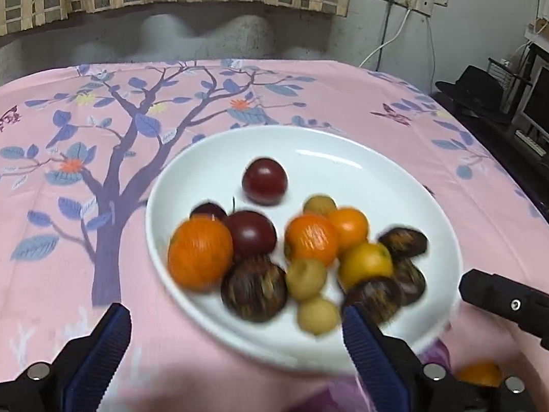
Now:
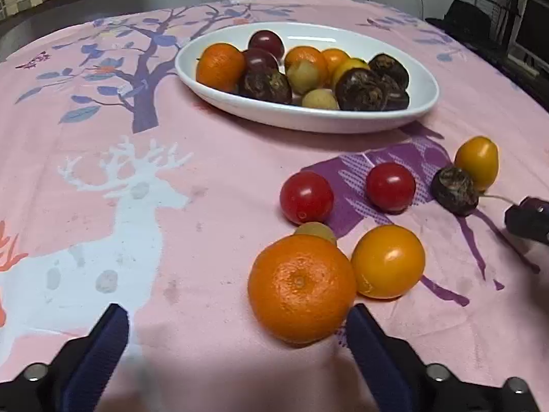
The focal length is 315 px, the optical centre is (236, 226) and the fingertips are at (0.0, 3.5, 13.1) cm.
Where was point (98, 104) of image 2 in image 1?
[57, 233]
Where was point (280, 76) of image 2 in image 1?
[276, 273]
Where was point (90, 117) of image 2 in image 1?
[46, 257]
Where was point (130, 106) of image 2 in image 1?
[91, 250]
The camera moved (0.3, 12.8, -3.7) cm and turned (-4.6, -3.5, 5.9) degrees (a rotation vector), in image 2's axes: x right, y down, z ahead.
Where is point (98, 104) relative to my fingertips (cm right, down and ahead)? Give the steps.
Same point in image 1: (57, 233)
Lens distortion: too large to triangulate
Depth by eye ≈ 28.3 cm
Right of the camera ≈ -14.0 cm
Down from the camera ≈ -12.4 cm
From the fingertips = (right, down, depth) - fingertips = (-14.0, -12.4, 28.3) - (0.0, 3.5, 13.1) = (-14.0, -15.9, 15.2) cm
Between the fingers? no
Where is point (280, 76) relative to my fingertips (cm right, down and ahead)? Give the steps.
Same point in image 1: (276, 273)
Lens distortion: too large to triangulate
Depth by eye ≈ 22.2 cm
Right of the camera ≈ 3.4 cm
Down from the camera ≈ -11.5 cm
From the fingertips = (right, down, depth) - fingertips = (3.4, -11.5, 22.2) - (0.0, 3.5, 13.1) = (3.4, -15.0, 9.1) cm
Between the fingers? no
